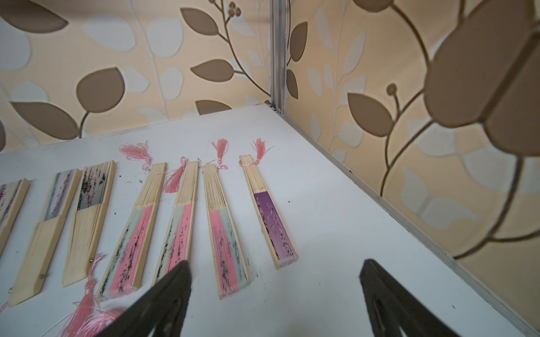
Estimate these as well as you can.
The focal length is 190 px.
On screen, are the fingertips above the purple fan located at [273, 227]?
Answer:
no
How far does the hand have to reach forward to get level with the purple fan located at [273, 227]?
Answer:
approximately 13.1 centimetres
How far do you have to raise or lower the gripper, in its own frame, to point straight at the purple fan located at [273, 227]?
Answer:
down by 9.5 centimetres
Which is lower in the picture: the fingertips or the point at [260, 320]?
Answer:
the point at [260, 320]
